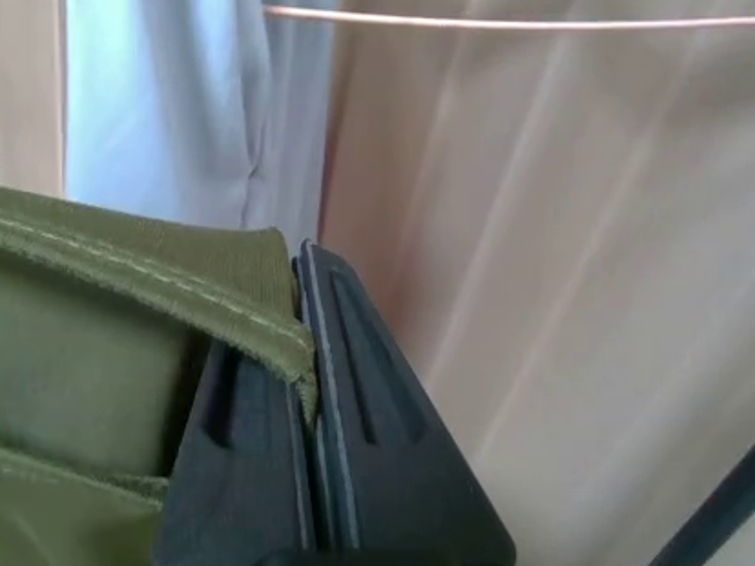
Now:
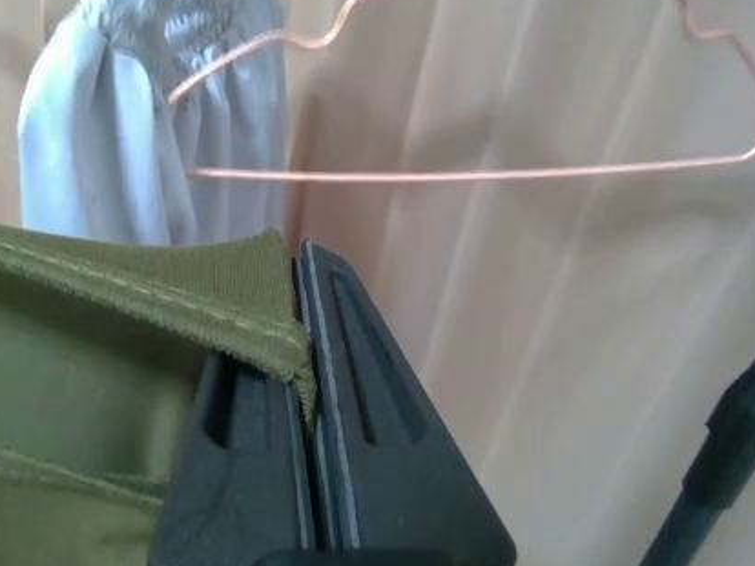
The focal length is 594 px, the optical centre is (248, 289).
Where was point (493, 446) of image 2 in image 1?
[535, 352]
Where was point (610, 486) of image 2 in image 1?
[656, 394]
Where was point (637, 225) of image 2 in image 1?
[729, 109]
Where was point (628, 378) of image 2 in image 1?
[692, 281]
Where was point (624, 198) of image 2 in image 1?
[719, 76]
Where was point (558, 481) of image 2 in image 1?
[602, 388]
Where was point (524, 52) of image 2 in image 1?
out of view
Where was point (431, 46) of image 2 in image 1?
out of view
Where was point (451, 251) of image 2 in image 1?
[510, 140]
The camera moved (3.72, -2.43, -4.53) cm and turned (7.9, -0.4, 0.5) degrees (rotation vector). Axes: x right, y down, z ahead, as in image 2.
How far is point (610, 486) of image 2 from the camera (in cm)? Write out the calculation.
Same point in image 1: (656, 394)
Lens distortion: small
With the camera's turn undone = (656, 394) rotated by (-7.9, 0.4, -0.5) degrees = (678, 478)
Shift in x = 678 - 610 = 68 px
Pixels from centre = 678 - 248 = 430 px
Depth = (focal length * move right - pixels from centre * move ahead) / shift = (594 * 3.72 - 430 * (-4.53)) / 68 = (2209.68 - (-1947.9)) / 68 = 4157.58 / 68 = 61.1 cm
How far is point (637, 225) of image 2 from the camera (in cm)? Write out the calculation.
Same point in image 1: (729, 109)
Lens distortion: too large to triangulate
Depth by eye ~ 50.9 cm
